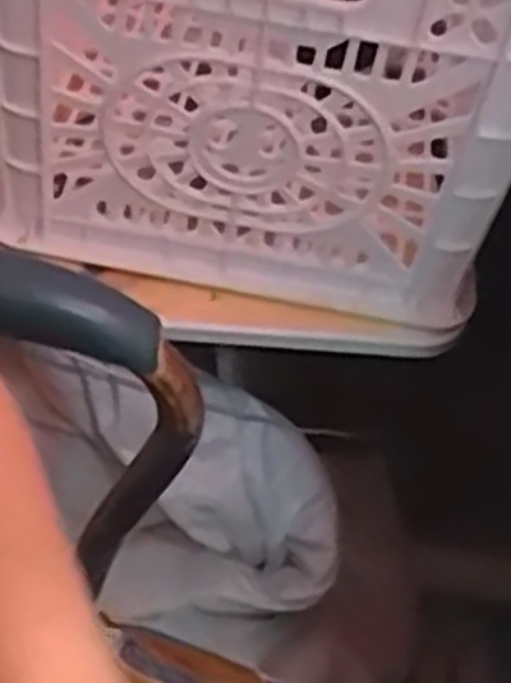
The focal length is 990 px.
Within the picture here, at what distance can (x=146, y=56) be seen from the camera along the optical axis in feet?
1.710

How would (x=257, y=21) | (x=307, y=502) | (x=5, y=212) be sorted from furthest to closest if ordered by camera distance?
(x=307, y=502)
(x=5, y=212)
(x=257, y=21)

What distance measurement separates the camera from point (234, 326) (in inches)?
26.62

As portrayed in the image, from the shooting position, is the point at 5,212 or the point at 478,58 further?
the point at 5,212

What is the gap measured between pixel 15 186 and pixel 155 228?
0.315ft

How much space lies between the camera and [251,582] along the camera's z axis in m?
0.856

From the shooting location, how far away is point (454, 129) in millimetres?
548

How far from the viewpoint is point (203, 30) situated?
0.508 metres

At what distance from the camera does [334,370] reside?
40.90 inches

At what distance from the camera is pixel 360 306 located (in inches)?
26.23

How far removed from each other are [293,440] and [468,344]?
0.233 metres

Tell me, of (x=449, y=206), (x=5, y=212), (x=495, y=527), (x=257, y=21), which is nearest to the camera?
(x=257, y=21)

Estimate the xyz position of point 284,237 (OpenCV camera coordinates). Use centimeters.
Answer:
(1.9, -6.9, 65.4)

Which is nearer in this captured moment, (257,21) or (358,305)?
(257,21)

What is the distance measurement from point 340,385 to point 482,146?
20.24 inches

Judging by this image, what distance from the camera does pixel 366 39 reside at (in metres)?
0.511

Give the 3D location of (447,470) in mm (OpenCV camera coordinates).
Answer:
(191, 127, 1023)

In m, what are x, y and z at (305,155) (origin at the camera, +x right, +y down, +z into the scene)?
(0.029, -0.107, 0.568)

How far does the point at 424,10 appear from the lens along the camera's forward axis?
1.594 feet

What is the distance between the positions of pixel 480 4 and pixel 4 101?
0.899 ft

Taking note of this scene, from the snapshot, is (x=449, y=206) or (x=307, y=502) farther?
(x=307, y=502)

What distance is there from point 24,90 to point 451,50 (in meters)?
0.240
